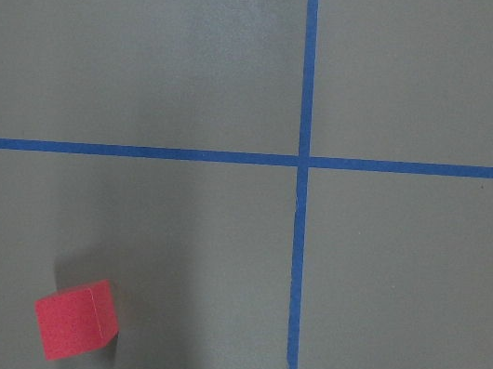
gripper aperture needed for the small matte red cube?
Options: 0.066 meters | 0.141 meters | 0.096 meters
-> 0.066 meters
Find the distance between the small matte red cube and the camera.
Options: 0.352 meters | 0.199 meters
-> 0.352 meters
